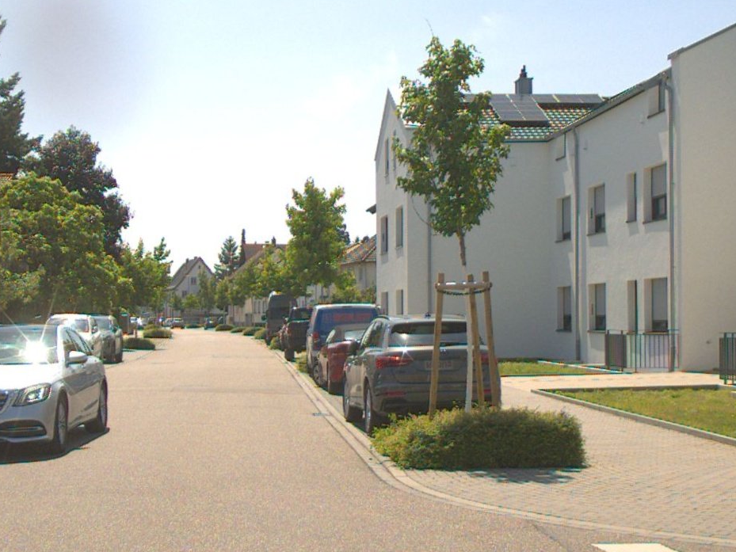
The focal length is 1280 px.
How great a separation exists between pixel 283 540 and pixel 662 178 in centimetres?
2731

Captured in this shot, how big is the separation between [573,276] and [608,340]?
8.37 meters

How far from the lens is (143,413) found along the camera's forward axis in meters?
22.1

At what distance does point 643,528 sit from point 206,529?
3278mm

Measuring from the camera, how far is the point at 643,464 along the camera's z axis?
1366 cm

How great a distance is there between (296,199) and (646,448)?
2485 cm

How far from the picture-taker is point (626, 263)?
36.6 metres

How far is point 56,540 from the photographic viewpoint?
29.0 feet

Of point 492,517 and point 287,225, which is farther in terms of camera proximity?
point 287,225

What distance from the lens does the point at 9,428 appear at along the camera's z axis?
576 inches

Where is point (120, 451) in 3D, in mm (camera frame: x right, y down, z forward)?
(-3019, 2031, 15389)

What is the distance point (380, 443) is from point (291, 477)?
1.95 meters

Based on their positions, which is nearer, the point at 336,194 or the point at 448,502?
the point at 448,502

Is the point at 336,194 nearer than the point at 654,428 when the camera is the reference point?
No

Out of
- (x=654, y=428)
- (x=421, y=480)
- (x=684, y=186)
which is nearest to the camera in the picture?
(x=421, y=480)

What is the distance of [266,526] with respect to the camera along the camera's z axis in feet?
31.0

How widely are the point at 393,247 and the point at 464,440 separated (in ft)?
114

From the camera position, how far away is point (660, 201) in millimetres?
35306

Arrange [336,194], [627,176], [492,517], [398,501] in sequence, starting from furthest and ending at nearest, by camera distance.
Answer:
[336,194] > [627,176] > [398,501] > [492,517]

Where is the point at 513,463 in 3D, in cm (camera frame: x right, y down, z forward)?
(154, 189, 1361)

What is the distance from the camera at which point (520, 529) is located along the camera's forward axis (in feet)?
31.1

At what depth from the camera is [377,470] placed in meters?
13.6

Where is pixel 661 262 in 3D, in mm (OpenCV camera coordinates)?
(7627, -335, 33796)
